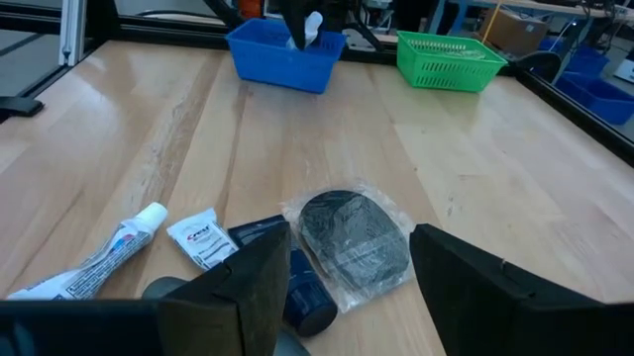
Does sliding the bin @ (285, 57) across to the packet @ (353, 235) bring it closer to the camera or take it farther from the camera?
Answer:
Closer
which way does the packet @ (353, 235) move in the image to get to the bin @ (285, 57), up or down?
Answer:
Up
Would a rightward motion of the gripper carry it toward the packet @ (353, 235)? Answer yes or no.
Answer:
Yes
hand left of the bin @ (285, 57)? Answer yes or no.
Answer:
No
